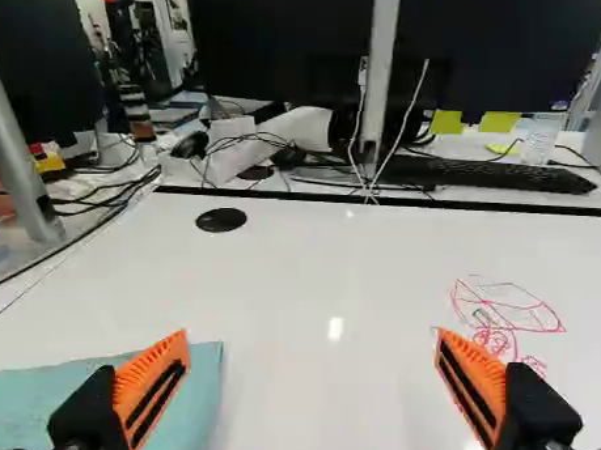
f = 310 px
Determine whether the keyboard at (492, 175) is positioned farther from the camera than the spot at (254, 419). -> Yes
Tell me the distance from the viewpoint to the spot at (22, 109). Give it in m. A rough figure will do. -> Depth: 0.57 m.
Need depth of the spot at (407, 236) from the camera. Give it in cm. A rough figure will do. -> Somewhere near 51 cm.
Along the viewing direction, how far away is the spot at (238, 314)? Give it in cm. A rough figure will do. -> It's roughly 35 cm from the lens.
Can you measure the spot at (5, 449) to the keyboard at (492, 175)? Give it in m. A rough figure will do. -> Best guess: 0.81 m.
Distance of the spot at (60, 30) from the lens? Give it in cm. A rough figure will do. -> Roughly 63 cm.
